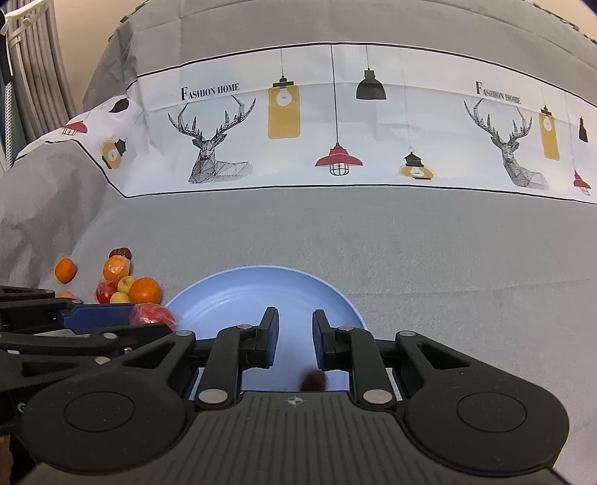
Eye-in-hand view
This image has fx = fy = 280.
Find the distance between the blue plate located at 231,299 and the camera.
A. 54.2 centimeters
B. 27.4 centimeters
B
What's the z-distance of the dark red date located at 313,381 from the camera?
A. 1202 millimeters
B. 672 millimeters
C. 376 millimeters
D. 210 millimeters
D
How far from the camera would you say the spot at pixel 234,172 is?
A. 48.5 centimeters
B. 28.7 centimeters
A
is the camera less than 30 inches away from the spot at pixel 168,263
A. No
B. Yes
B
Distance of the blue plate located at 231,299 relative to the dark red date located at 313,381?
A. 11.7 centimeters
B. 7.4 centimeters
A
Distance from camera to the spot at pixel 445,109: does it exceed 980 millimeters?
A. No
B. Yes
A
